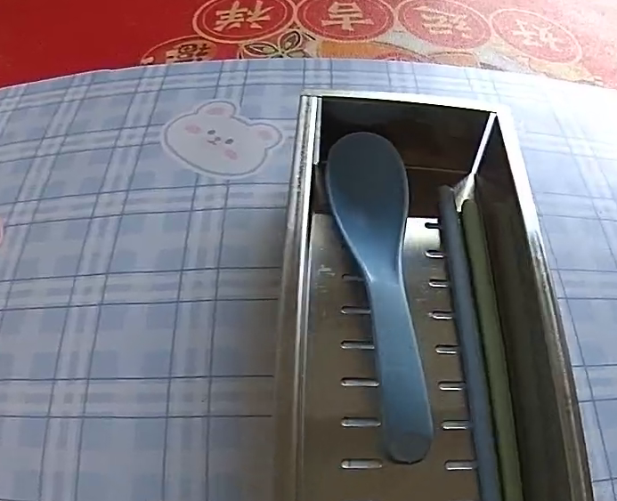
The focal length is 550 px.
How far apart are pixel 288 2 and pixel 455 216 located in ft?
0.79

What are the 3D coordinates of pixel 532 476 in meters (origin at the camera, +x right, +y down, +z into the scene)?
(0.076, 0.076, 0.164)

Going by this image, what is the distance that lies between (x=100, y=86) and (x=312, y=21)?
0.491ft

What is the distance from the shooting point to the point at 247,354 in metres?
0.21

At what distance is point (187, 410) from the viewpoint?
195mm

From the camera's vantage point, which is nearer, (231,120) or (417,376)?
(417,376)

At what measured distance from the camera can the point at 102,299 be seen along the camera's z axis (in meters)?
0.23

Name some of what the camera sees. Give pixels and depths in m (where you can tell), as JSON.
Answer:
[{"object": "blue spoon", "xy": [379, 267], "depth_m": 0.222}, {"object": "steel tray", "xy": [304, 383]}]

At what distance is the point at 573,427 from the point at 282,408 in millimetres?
90

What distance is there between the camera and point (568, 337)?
213 millimetres

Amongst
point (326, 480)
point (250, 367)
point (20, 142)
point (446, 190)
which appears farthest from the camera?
point (20, 142)

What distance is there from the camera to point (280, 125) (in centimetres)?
29.2

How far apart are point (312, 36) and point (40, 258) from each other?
0.22 meters

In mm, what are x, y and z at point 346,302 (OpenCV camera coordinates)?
(16, 21, 222)

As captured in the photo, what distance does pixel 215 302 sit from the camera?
0.734ft

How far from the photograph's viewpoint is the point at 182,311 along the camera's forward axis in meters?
0.22

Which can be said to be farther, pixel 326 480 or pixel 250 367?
pixel 250 367

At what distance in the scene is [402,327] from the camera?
8.12 inches
